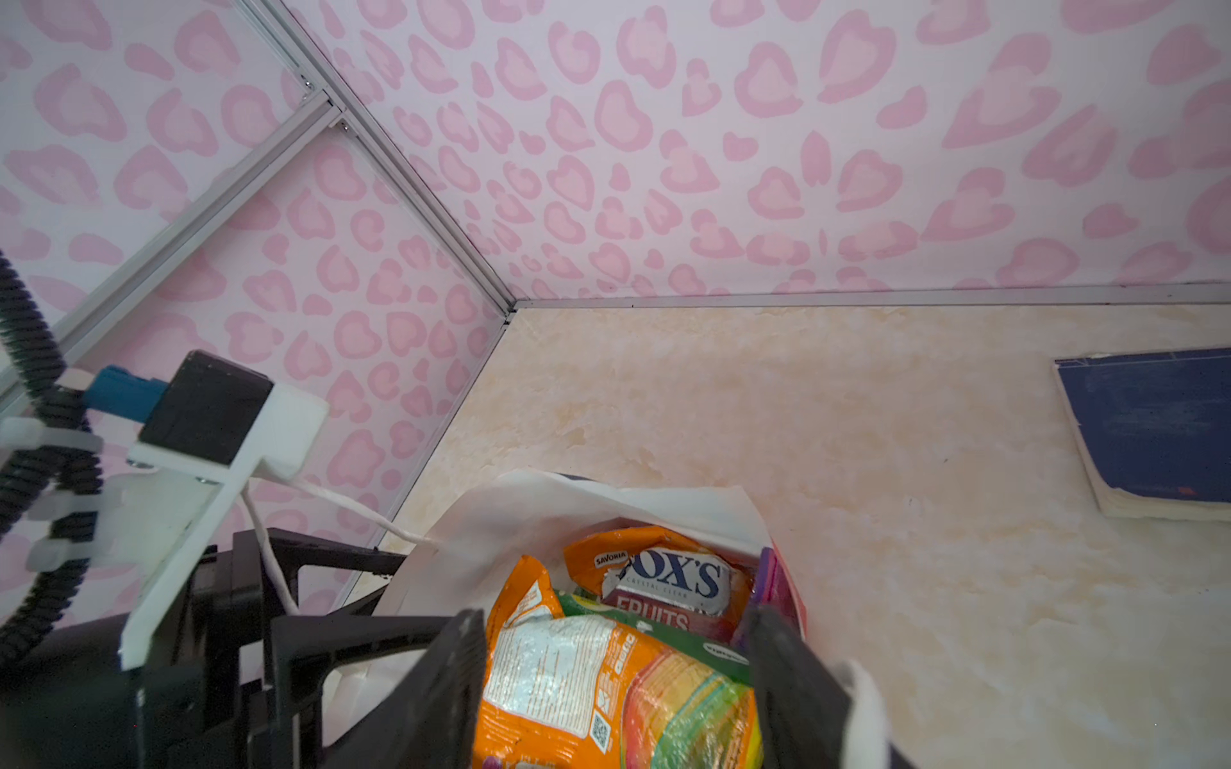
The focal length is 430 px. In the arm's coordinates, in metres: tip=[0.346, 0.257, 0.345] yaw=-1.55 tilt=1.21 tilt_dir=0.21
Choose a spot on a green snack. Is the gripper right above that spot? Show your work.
Green snack: pixel (686, 642)
Going straight down, the gripper lands at: (734, 694)
Error right in the picture ≈ -0.025 m
Error up in the picture ≈ 0.024 m
Picture right, in the arm's axes = (cos(yaw), sin(yaw)) = (cos(-1.55), sin(-1.55)) = (0.021, -1.000)
Picture up, in the arm's axes = (-sin(yaw), cos(yaw)) = (1.000, 0.021)
Move = error right · picture right + error up · picture up = -0.025 · (0.021, -1.000) + 0.024 · (1.000, 0.021) = (0.023, 0.026) m
New position = tip + move = (0.346, 0.257) + (0.023, 0.026) = (0.369, 0.283) m
Length of the move = √(0.023² + 0.026²) = 0.035 m
Lined up (within 0.02 m)? 0.035 ≥ 0.02, so no
